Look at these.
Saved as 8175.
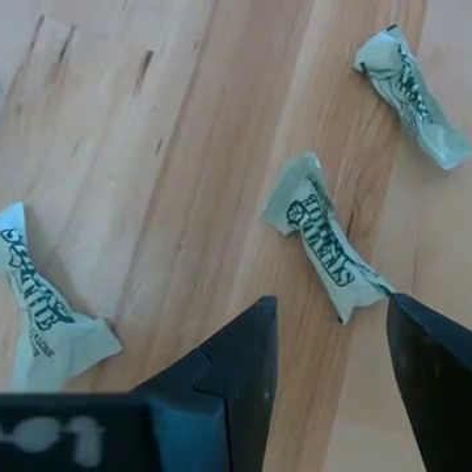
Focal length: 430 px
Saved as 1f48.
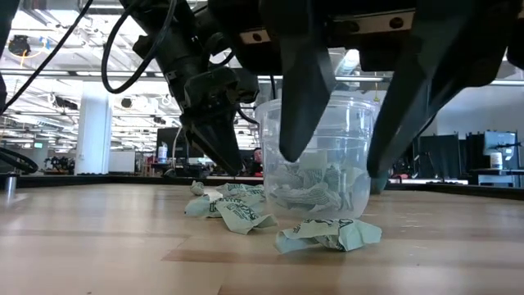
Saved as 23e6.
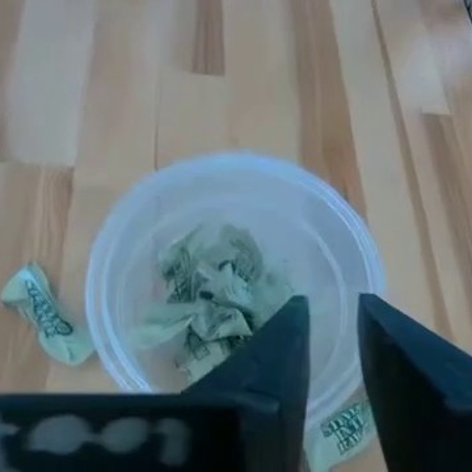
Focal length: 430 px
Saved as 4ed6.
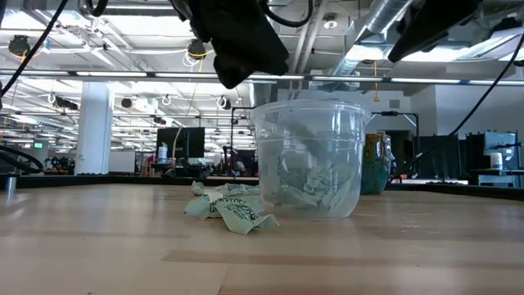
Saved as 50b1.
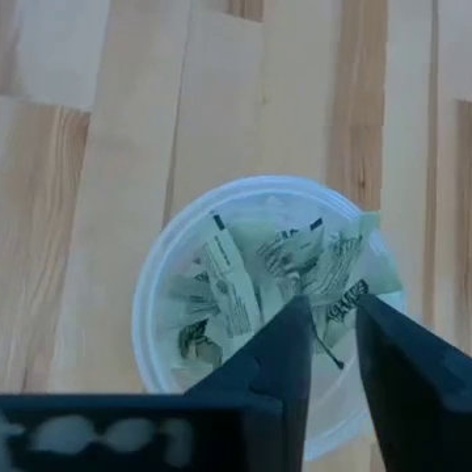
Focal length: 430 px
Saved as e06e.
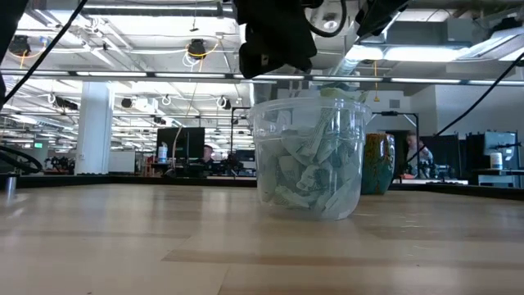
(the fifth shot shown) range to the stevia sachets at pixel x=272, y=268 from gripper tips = 78 millimeters
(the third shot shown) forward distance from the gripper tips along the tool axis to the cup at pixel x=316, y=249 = 77 millimeters
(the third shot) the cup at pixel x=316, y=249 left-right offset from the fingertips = 3 millimeters to the left
